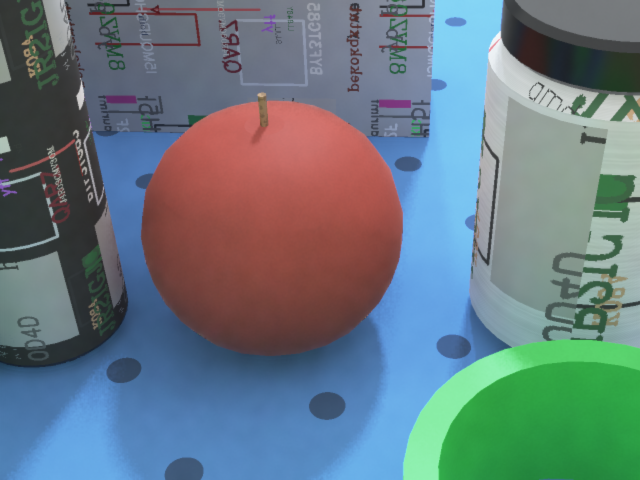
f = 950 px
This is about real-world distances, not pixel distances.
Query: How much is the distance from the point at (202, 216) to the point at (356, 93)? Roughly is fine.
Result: roughly 155 millimeters
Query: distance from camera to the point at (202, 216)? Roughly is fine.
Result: roughly 270 millimeters
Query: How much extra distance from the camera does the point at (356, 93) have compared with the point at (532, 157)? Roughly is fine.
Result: roughly 144 millimeters
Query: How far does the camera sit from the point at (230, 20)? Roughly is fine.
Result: roughly 390 millimeters
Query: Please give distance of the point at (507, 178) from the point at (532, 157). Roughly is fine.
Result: roughly 14 millimeters
